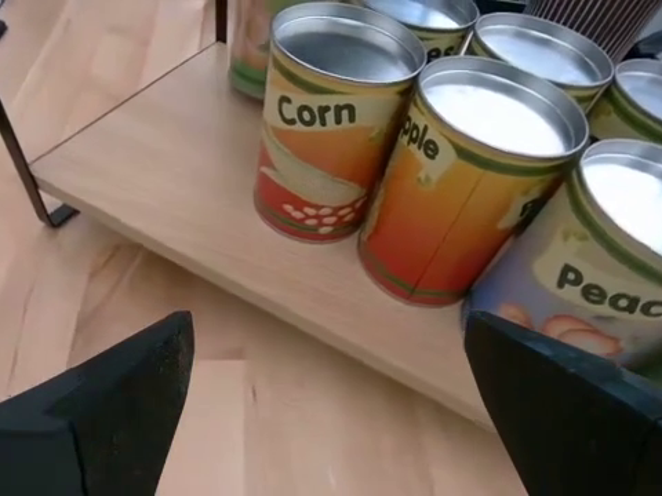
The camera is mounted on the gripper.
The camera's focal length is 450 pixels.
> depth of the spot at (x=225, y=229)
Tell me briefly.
0.242 metres or so.
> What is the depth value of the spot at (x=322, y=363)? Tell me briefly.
That's 0.249 metres.
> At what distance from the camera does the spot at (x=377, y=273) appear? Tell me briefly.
0.233 metres or so.
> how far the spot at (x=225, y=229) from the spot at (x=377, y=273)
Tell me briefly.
approx 0.086 metres
